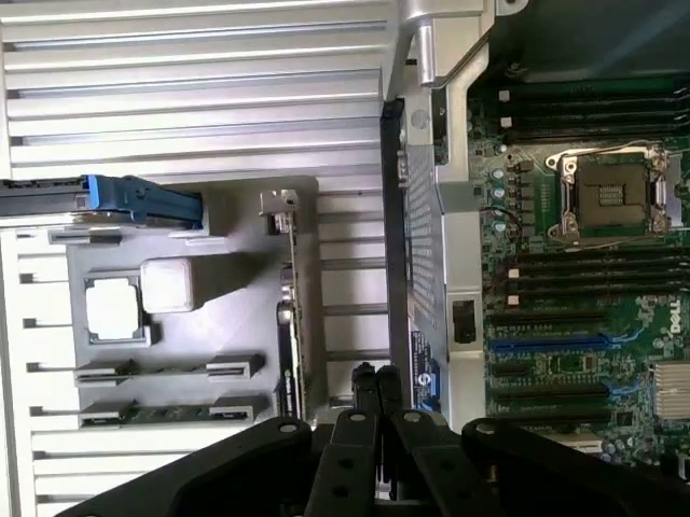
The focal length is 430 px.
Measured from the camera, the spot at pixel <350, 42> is 14.1 in away.
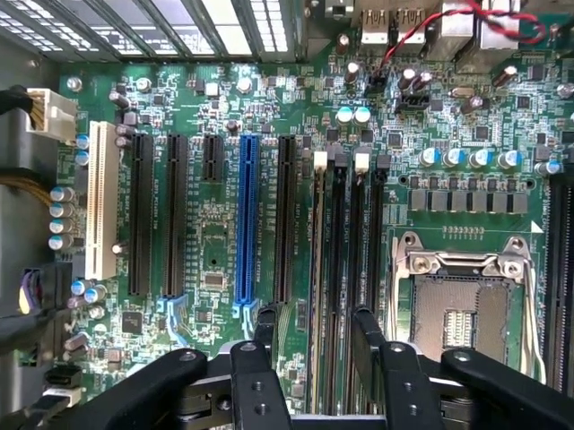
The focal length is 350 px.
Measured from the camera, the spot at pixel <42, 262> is 8.0 in away.
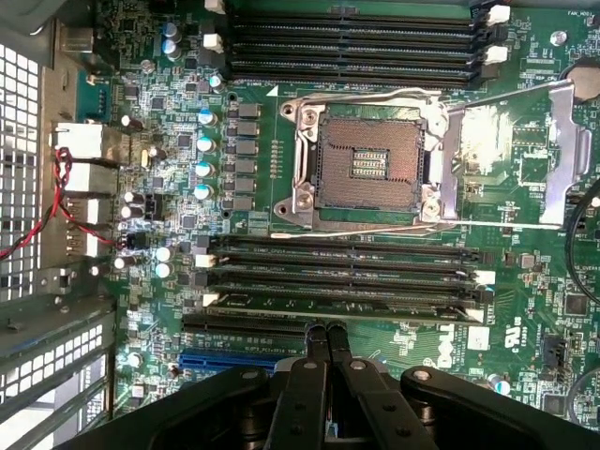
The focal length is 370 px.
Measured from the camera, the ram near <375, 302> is 8.2 in away.
